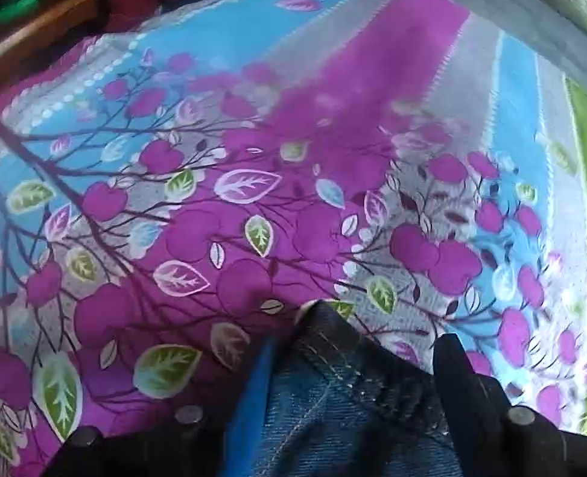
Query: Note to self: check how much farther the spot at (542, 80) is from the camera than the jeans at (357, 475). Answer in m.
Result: 0.19
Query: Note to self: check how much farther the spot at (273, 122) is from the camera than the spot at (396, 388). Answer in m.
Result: 0.06
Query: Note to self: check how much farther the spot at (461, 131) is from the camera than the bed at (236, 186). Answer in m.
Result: 0.04
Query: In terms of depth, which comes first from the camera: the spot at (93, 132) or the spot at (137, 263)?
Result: spot at (137, 263)
